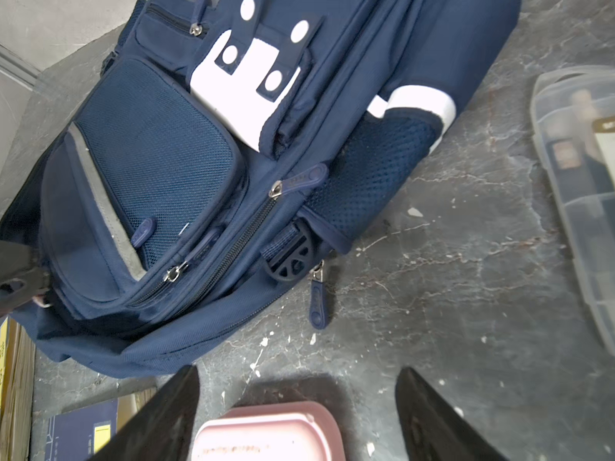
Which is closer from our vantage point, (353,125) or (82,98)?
(353,125)

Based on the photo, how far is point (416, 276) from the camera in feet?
0.520

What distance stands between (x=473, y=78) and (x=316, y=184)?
90 millimetres

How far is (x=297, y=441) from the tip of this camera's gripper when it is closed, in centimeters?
6.5

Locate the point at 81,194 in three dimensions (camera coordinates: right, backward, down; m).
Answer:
(-0.197, -0.218, -0.029)

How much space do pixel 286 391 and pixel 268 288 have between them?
0.245 ft

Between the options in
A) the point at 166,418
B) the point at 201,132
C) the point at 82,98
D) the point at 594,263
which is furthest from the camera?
the point at 82,98

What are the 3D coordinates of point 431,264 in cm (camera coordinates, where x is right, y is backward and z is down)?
(7.4, -15.7, 1.9)

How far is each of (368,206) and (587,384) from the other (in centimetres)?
12.4

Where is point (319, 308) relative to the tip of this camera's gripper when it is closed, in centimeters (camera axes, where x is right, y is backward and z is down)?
(1.2, -7.3, -0.3)

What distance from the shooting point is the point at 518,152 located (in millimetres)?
156

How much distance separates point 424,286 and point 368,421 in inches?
3.14

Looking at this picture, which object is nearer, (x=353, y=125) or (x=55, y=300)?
(x=353, y=125)

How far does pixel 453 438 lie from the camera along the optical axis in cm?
6.3

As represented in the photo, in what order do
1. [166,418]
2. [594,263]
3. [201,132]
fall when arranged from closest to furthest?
[166,418] → [594,263] → [201,132]

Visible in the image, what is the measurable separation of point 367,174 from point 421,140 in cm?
2.9

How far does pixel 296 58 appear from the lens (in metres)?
0.169

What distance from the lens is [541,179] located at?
0.148 meters

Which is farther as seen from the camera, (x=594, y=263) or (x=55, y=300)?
(x=55, y=300)

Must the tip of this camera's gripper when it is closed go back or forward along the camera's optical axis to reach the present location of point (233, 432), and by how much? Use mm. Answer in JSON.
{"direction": "forward", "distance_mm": 52}

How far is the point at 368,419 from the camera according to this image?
14.9cm

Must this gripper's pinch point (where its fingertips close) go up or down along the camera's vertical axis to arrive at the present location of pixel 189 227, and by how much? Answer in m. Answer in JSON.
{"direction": "up", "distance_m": 0.052}

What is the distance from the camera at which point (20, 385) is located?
265 mm

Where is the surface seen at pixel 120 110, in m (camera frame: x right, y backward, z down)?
(-0.178, -0.239, -0.107)

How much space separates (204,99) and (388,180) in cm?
16.7

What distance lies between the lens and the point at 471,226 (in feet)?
0.508

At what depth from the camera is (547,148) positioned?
0.141m
